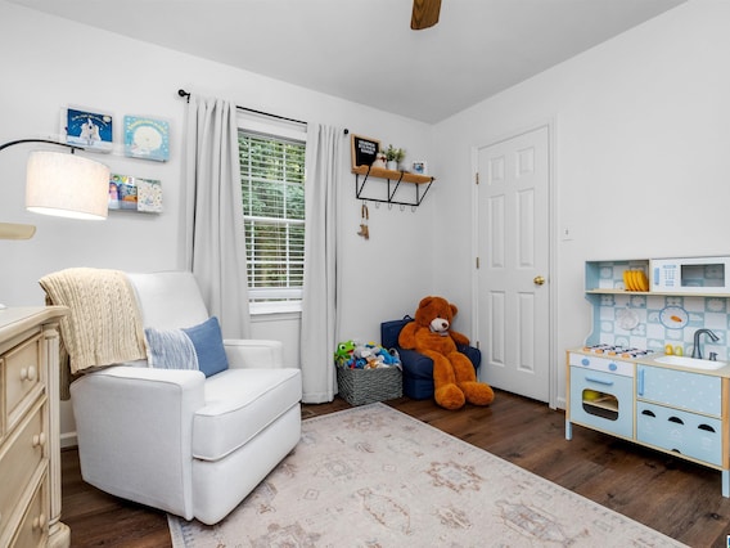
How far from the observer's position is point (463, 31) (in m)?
2.39

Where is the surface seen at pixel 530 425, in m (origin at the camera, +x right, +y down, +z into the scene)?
(1.09, 1.00, 2.54)

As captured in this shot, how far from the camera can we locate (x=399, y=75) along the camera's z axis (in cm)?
291

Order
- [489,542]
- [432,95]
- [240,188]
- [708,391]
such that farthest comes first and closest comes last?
[432,95] → [240,188] → [708,391] → [489,542]

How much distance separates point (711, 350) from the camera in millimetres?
2118

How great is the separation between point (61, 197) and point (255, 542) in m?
1.59

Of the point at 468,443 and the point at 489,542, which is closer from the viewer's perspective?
the point at 489,542

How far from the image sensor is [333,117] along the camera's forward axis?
3.22m

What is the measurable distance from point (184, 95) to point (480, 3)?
6.35 ft

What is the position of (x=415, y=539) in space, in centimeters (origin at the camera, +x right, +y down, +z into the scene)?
(19, 101, 143)

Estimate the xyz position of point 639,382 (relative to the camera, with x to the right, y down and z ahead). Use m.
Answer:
(1.43, 0.57, 2.03)

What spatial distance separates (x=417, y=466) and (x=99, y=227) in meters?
2.33

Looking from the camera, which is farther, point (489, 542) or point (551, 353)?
point (551, 353)

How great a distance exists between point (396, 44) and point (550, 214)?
1.65 m

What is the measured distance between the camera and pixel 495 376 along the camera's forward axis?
3323 millimetres

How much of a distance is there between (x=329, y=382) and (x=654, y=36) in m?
3.12

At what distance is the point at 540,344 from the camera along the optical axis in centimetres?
298

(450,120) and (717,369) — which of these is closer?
(717,369)

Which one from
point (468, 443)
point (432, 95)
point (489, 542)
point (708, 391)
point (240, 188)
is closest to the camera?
point (489, 542)

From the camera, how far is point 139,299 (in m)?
1.95

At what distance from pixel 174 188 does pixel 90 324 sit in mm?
1220

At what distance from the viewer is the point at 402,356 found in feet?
10.3

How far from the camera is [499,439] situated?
2306 millimetres
